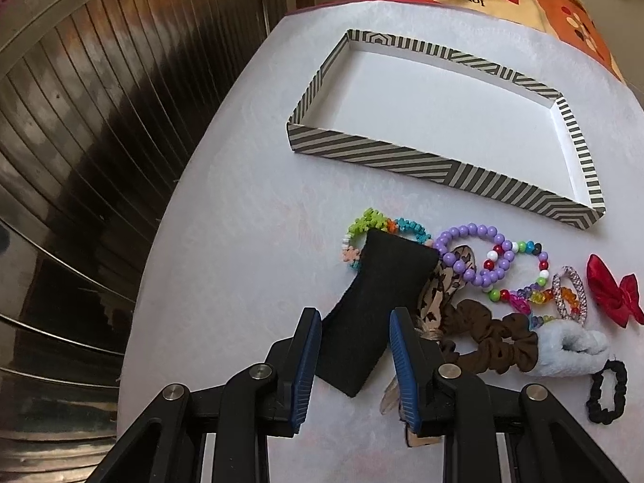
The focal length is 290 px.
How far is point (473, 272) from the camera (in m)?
0.193
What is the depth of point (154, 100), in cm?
28.2
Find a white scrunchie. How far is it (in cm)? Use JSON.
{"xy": [571, 349], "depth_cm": 16.4}
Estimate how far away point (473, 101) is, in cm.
32.2
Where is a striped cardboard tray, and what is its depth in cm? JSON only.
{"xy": [315, 141], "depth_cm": 24.4}
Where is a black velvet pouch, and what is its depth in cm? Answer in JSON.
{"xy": [397, 266], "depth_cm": 18.1}
